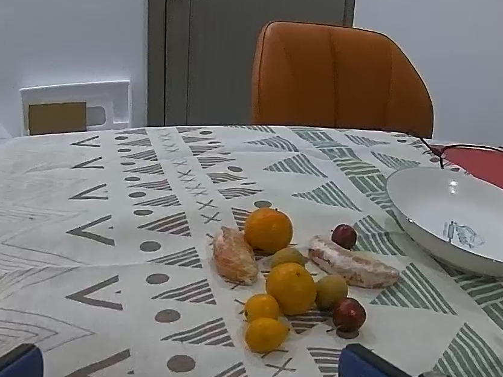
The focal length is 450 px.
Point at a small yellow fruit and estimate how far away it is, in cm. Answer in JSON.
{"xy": [266, 332], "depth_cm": 28.9}
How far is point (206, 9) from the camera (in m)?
1.623
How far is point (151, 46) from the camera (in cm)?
167.5
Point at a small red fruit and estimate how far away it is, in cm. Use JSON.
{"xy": [343, 234], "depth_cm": 39.5}
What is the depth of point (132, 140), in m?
0.614
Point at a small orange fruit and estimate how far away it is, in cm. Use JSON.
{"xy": [266, 226], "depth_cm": 37.9}
